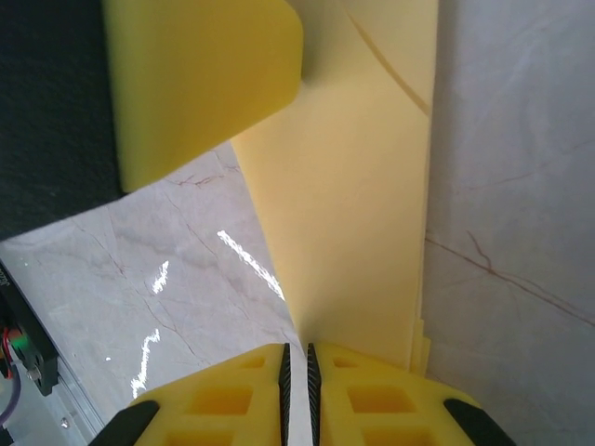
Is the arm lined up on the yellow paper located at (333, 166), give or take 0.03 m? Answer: no
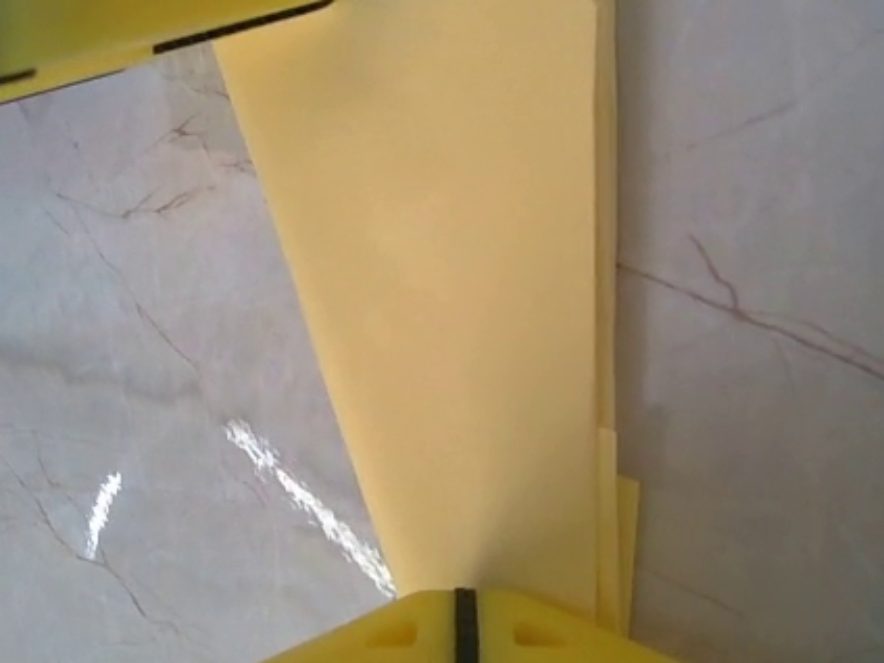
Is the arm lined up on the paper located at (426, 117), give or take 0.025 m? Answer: no
